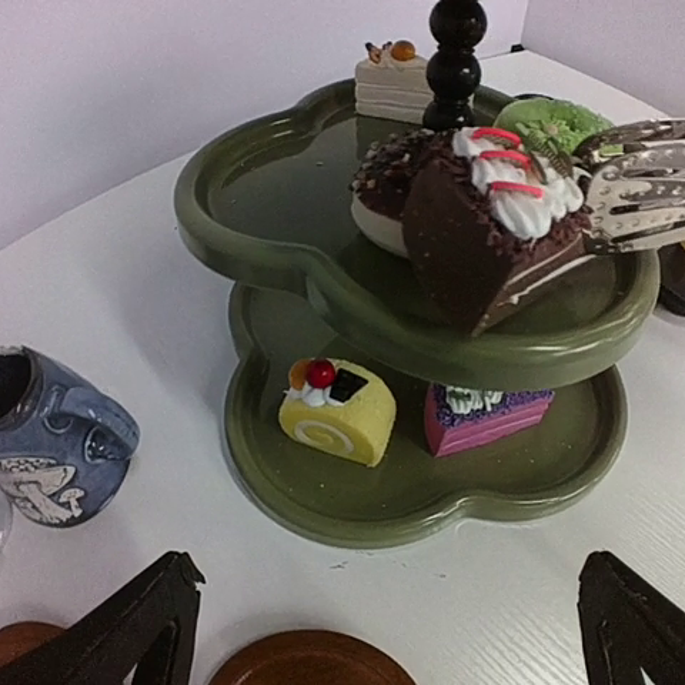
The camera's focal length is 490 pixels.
Starting from the middle of the photo, should the arm slide left or right to touch the pink-and-purple cake slice at <464, 420>? Right
Quick one: tapping the bottom tier at <337, 503> to move it nearer the chocolate-topped cake at <495, 220>. right or left side, as seen in the image? Left
In a mirrored copy of the camera image, which side of the pink-and-purple cake slice at <464, 420> would the bottom tier at <337, 503> appear on: right or left? Right
